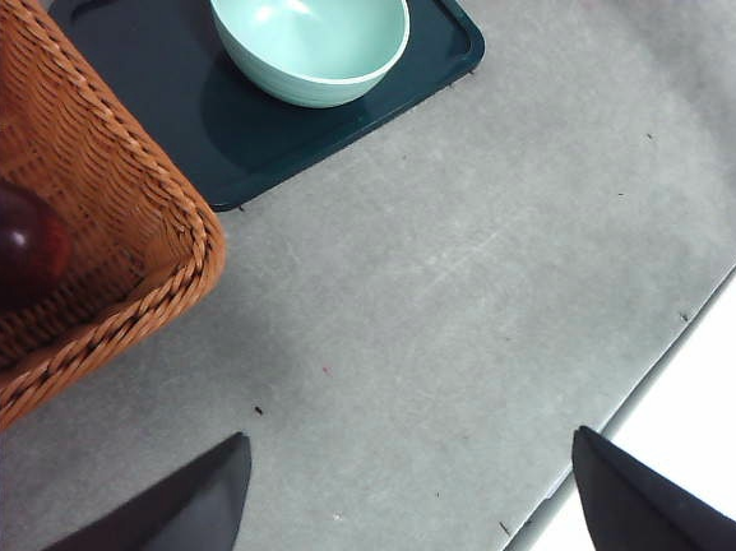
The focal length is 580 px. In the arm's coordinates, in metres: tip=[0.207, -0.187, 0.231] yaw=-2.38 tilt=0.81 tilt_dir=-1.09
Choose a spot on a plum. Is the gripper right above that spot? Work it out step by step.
Plum: at (23, 245)
Spot straight below the gripper: (304, 516)
Gap right in the picture: about -0.134 m
Gap up in the picture: about 0.101 m
Picture right, in the arm's axes = (cos(yaw), sin(yaw)) = (cos(-2.38), sin(-2.38)) = (-0.724, -0.690)
Picture up, in the arm's axes = (-sin(yaw), cos(yaw)) = (0.690, -0.724)
Move = gap right * picture right + gap up * picture up = -0.134 * (-0.724, -0.690) + 0.101 * (0.690, -0.724) = (0.167, 0.019) m
New position = tip + move = (0.207, -0.187) + (0.167, 0.019) = (0.374, -0.168) m
Distance to move = sqrt(0.167^2 + 0.019^2) = 0.168 m
Lined up (within 0.02 m)? 0.168 >= 0.02, so no
